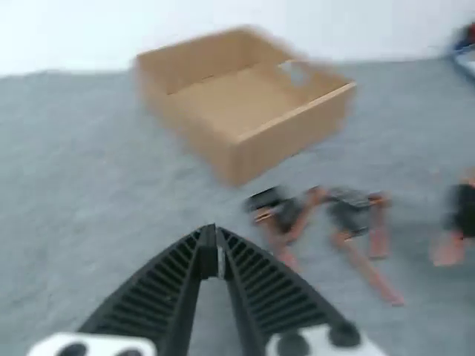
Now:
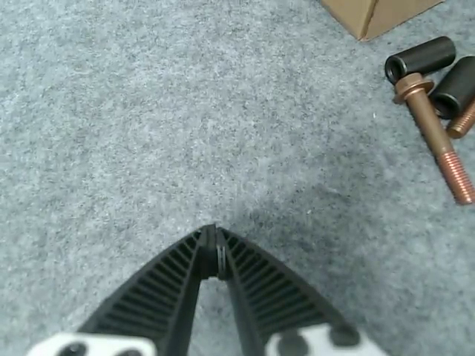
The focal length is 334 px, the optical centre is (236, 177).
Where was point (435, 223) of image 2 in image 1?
hidden
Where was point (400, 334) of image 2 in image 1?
out of view
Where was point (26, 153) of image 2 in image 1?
out of view
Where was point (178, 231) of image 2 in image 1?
hidden
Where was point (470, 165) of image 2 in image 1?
[299, 260]
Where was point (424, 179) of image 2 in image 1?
hidden
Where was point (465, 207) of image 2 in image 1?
hidden
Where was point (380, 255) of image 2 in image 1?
hidden
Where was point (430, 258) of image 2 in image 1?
hidden
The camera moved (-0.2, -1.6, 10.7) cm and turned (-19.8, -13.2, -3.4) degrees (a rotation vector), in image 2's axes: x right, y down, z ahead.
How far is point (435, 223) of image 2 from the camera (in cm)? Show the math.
Match in image 1: hidden, so can't triangulate
Estimated depth ≈ 16.8 cm
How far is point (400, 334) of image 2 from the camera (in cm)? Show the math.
Match in image 1: out of view, so can't triangulate
Estimated depth ≈ 15.0 cm
